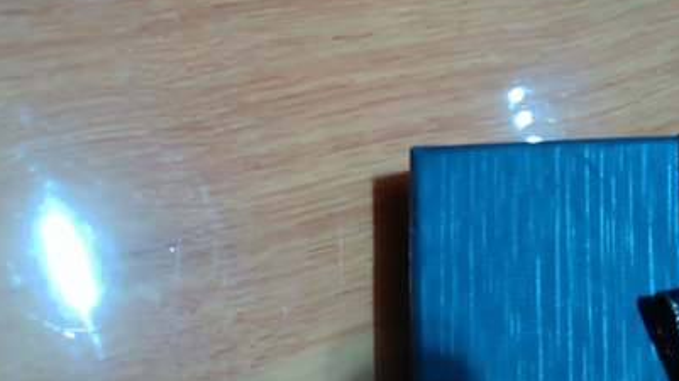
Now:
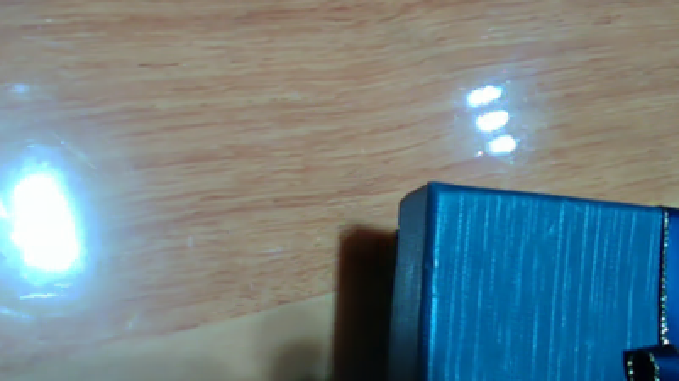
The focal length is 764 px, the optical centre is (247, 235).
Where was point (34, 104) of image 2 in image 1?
[232, 87]
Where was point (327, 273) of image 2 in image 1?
hidden
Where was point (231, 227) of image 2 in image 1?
hidden
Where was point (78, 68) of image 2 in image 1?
[273, 46]
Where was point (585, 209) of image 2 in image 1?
moved
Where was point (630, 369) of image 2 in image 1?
moved
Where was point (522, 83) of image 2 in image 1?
out of view
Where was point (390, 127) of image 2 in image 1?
[598, 87]
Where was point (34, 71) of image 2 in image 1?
[229, 53]
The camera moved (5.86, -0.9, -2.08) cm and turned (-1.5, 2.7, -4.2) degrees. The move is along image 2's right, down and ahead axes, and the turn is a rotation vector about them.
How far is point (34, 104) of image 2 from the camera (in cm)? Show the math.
Same point in image 1: (232, 87)
Lens distortion: small
Corrected for the turn = (232, 87) rotated by (1.5, -2.7, 4.2) degrees = (207, 64)
Shift in x = 207 - 34 = 173 px
Pixels from centre = 207 - 247 = -40 px
Depth = (focal length × move right - pixels from centre × move ahead) / shift = (764 × 5.86 - (-40) × (-2.08)) / 173 = (4477.04 - 83.2) / 173 = 4393.84 / 173 = 25.4 cm
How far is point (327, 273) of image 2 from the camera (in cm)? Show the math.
Same point in image 1: hidden, so can't triangulate
Depth ≈ 28.1 cm
